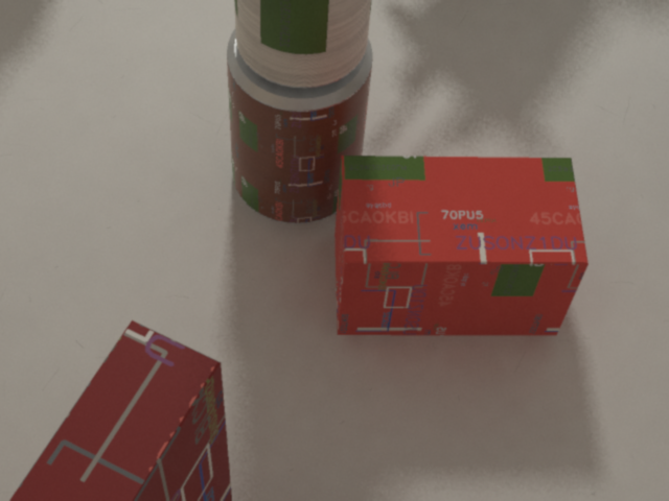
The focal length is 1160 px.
- depth to the box at (x=457, y=245): 0.568 m
- point (x=437, y=368)–the box at (x=457, y=245) distance: 0.082 m
- front-most of point (x=406, y=281), point (x=649, y=100): Point (x=406, y=281)
- distance from point (x=499, y=212) to point (x=553, y=242): 0.031 m
- point (x=412, y=197) depth (from camera): 0.582 m
